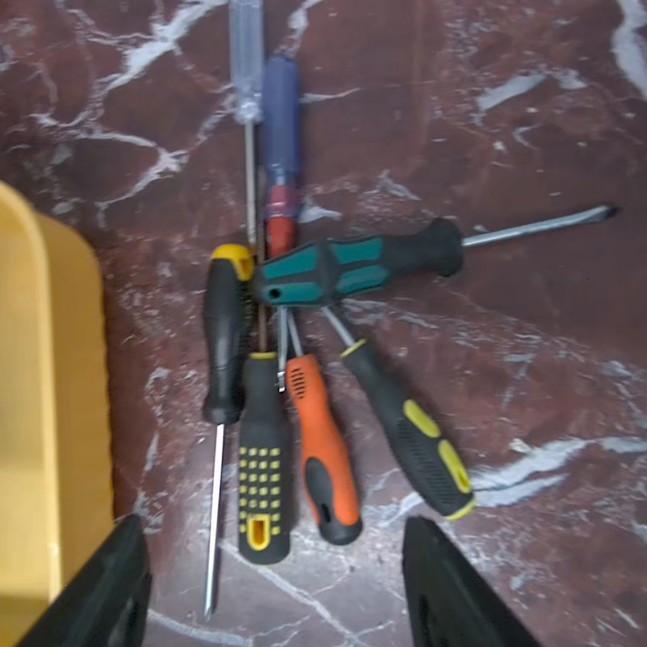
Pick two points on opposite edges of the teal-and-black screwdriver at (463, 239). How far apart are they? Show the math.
Physical span ≈ 17.5 cm
Edges: (253, 290), (608, 205)
Apparent span = √((608 − 253)² + (290 − 205)²) = 365 px
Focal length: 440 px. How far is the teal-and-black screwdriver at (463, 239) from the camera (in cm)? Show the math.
Depth = focal length × physical span ÷ apparent span = 440 × 17.5 ÷ 365 = 21.1 cm
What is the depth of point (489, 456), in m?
0.215
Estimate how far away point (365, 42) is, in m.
0.241
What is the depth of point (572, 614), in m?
0.203
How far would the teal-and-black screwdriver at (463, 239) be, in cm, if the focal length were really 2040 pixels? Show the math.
Depth = focal length × physical span ÷ apparent span = 2040 × 17.5 ÷ 365 = 97.8 cm
